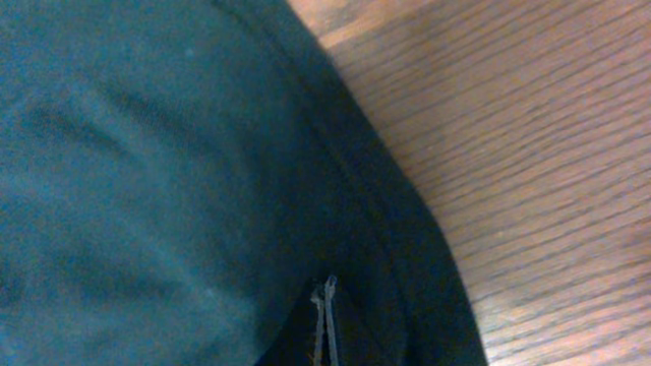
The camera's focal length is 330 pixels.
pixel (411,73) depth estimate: 12.0 centimeters
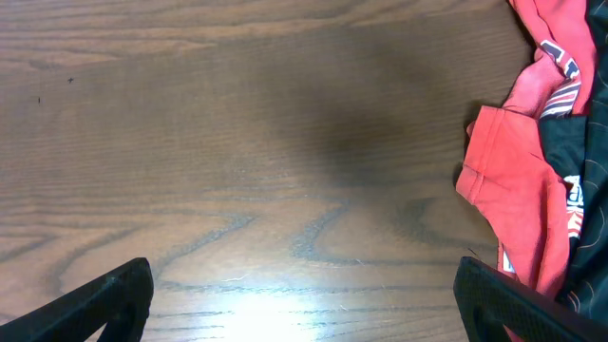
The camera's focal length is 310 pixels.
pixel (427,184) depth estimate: 27.3 centimeters
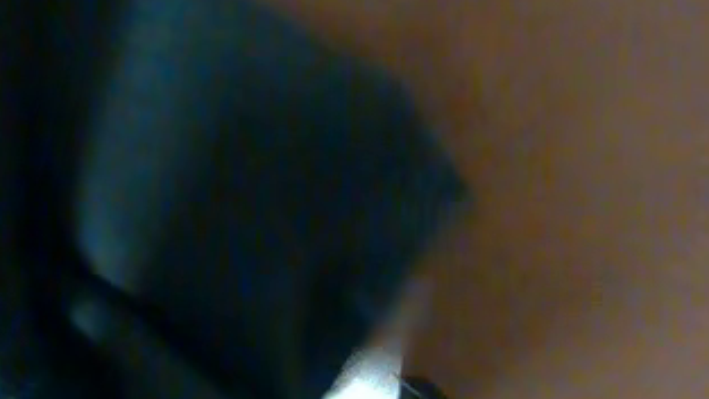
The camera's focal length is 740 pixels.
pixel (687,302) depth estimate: 9.4 centimeters
